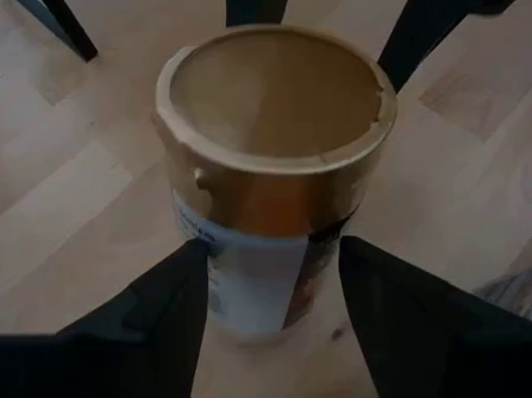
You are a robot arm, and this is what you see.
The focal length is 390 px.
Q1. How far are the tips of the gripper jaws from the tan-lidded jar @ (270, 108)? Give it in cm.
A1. About 4.5 cm.

